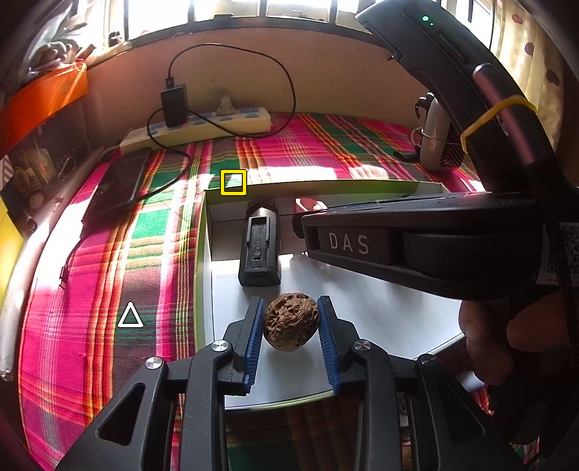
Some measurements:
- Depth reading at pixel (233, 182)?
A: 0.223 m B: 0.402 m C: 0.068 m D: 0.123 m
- A
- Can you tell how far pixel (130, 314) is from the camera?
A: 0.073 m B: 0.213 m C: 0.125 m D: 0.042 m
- C
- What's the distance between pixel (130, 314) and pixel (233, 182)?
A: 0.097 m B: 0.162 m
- B
